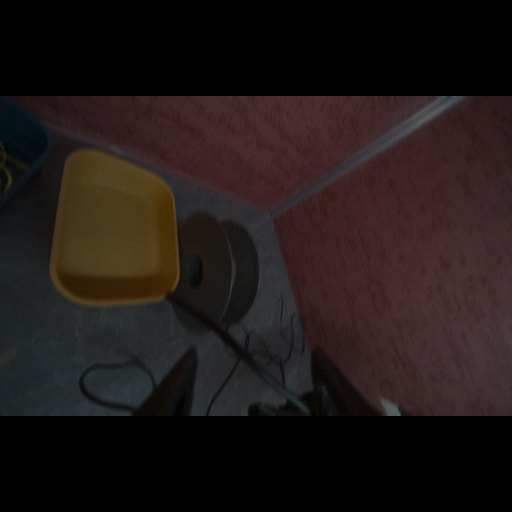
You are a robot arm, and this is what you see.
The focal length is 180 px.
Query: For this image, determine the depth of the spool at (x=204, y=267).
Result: 30.4 cm
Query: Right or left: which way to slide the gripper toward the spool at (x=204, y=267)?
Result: left
